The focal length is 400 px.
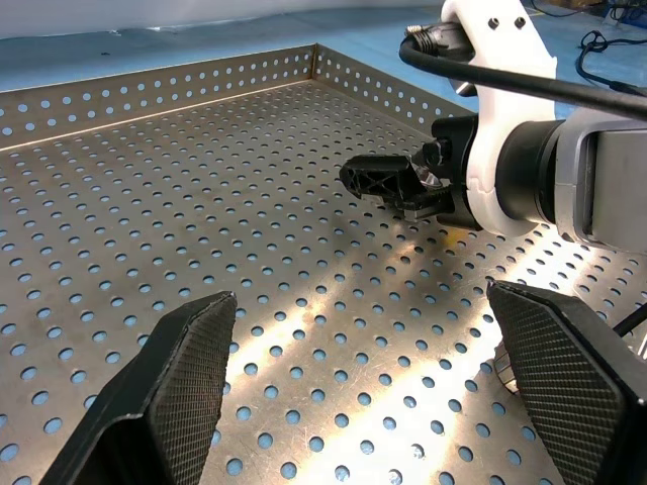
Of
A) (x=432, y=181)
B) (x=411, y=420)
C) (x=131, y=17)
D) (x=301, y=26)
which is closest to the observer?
(x=411, y=420)

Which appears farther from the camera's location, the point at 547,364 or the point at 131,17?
the point at 131,17

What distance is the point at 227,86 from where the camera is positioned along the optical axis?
384 mm

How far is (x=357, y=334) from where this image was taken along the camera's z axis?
0.207 metres

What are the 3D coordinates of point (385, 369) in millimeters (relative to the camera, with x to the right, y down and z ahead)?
(30, 61, 196)

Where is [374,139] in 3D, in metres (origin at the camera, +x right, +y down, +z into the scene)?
(0.045, -0.094, 0.362)

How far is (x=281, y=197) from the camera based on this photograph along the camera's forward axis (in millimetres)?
281

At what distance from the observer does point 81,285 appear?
0.679 feet

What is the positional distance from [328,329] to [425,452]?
7.1 cm

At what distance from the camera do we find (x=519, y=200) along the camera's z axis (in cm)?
17.9

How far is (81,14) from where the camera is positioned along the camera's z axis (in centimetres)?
45.4

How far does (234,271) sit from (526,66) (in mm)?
178

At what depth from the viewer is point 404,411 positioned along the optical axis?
0.182 meters

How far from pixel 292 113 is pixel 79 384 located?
28.6cm

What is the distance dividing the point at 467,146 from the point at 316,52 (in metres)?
0.307

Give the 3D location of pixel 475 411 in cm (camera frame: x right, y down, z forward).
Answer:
(7.1, 7.9, 18.7)

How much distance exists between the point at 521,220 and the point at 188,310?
0.171 meters

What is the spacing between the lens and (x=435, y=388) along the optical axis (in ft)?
0.632

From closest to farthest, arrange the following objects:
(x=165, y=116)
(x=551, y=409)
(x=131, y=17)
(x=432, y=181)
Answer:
(x=551, y=409)
(x=432, y=181)
(x=165, y=116)
(x=131, y=17)

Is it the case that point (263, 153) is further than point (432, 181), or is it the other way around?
point (263, 153)

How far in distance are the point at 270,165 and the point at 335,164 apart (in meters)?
0.052

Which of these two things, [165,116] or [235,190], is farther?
[165,116]

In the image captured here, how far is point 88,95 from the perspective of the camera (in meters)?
0.309
